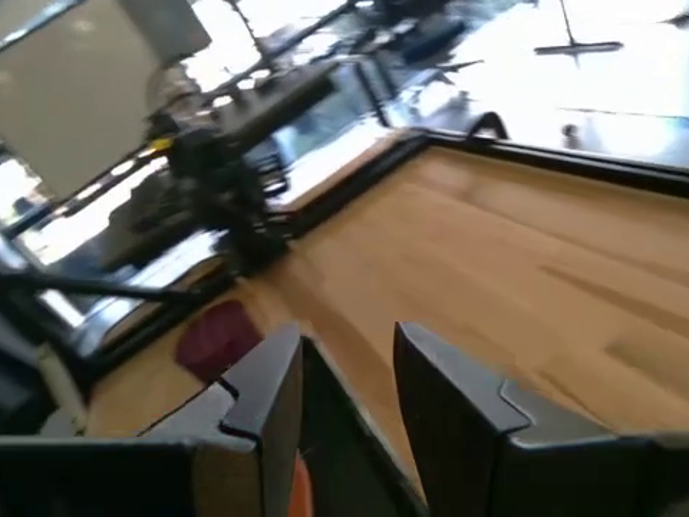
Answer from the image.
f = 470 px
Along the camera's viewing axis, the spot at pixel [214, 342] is 19.0 in out.
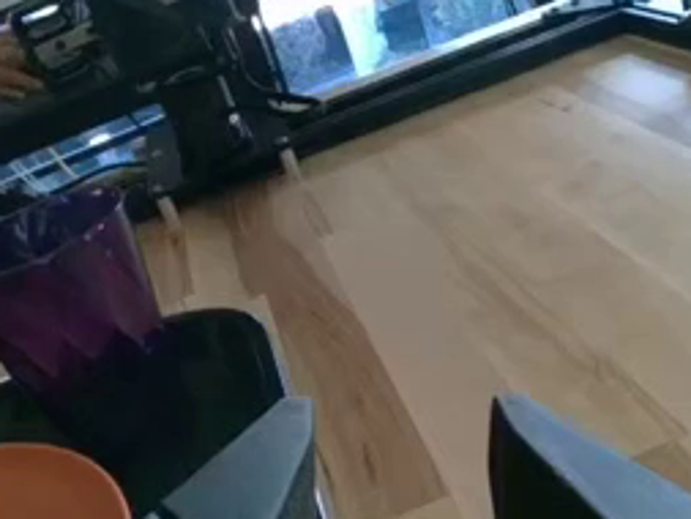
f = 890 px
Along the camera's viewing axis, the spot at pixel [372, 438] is 15.2 in out.
